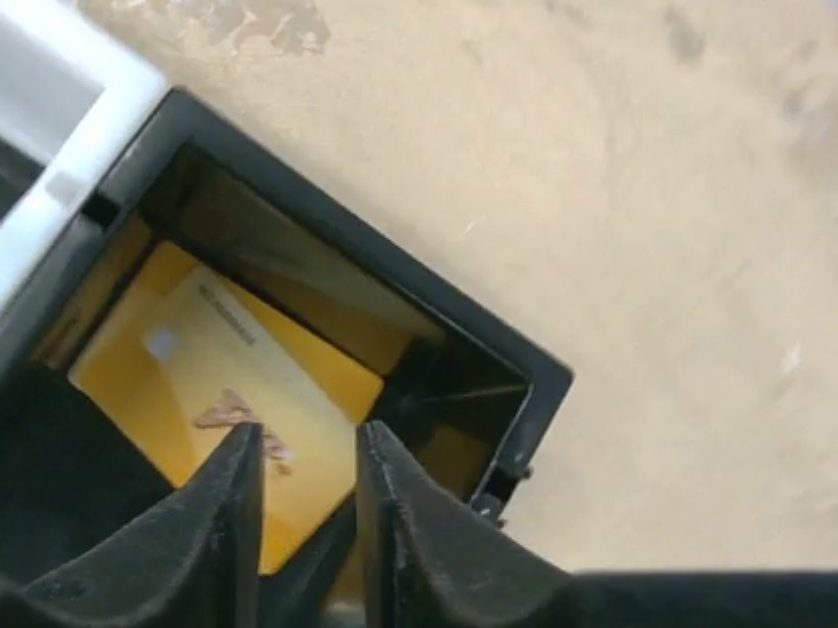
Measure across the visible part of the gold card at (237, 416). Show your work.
Actual size: about 9.3 cm
Endpoints: (105, 324), (346, 492)
Size in pixels = sqrt((346 - 105)^2 + (492 - 324)^2) = 294 px
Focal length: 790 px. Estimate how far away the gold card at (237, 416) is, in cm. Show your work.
Distance = focal length * actual size / size in pixels = 790 * 9.3 / 294 = 25.0 cm
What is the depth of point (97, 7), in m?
0.256
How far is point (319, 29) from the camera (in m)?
0.275
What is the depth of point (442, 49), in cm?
28.6
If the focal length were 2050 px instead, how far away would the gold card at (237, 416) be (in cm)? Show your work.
Distance = focal length * actual size / size in pixels = 2050 * 9.3 / 294 = 64.8 cm
